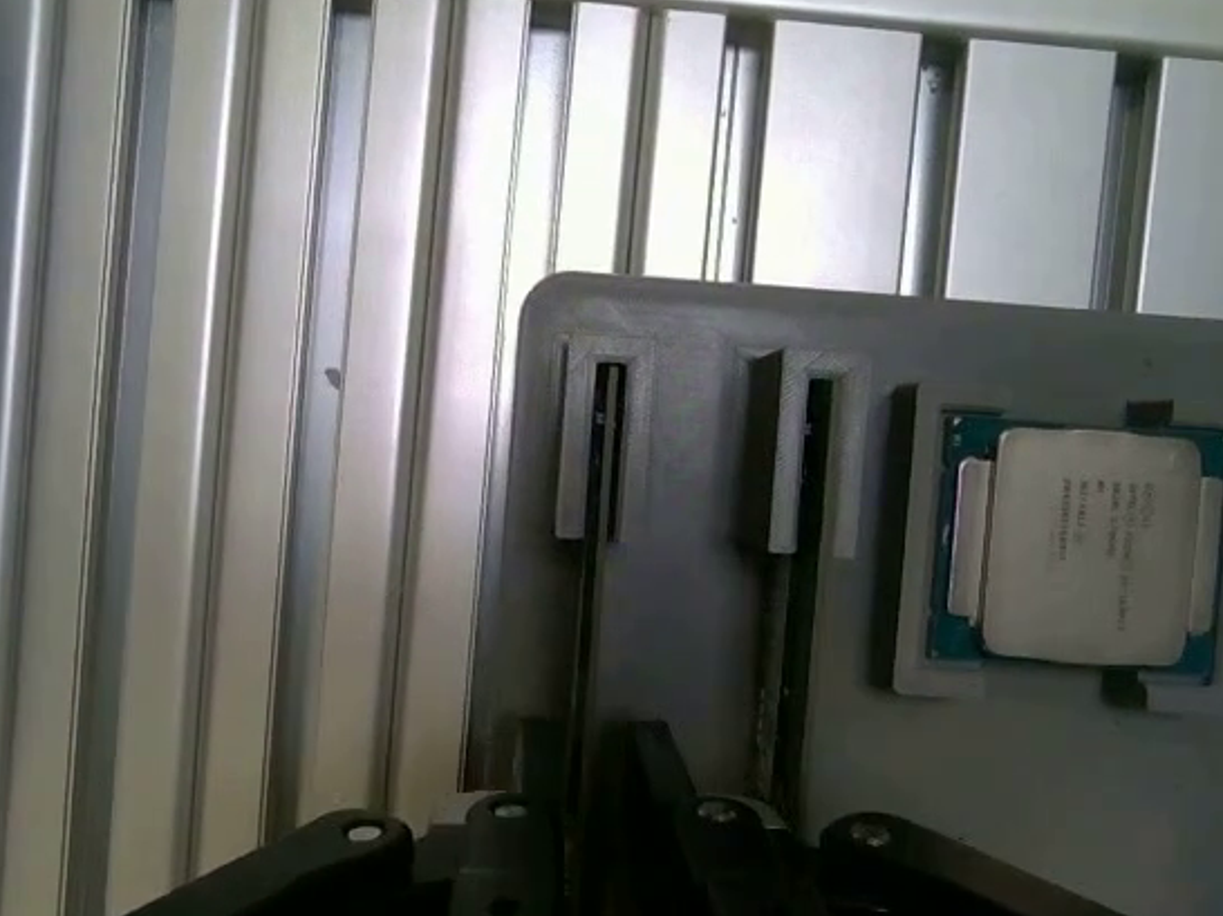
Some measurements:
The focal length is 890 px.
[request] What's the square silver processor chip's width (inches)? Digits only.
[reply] 1.5
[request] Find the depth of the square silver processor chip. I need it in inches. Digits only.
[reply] 6.2
